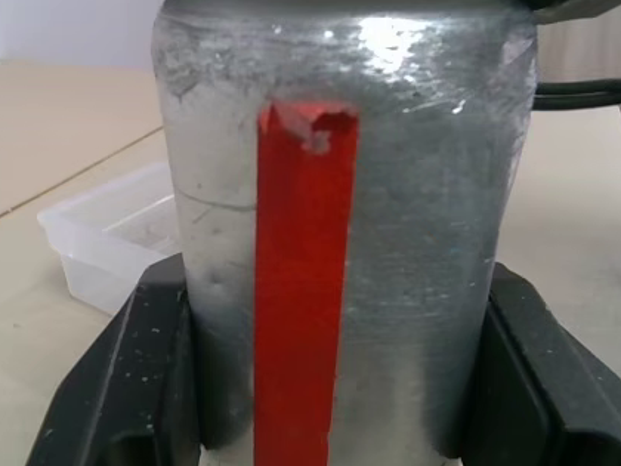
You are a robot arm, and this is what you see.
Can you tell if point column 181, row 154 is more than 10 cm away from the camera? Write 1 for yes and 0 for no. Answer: 0
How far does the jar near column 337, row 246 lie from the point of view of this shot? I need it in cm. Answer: 5.8 cm.
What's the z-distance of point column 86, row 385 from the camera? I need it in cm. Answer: 6.4 cm.
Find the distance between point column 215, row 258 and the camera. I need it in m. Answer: 0.067 m.
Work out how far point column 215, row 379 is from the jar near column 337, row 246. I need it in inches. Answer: 1.2 in.
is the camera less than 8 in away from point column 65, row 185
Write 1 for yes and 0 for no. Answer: 0
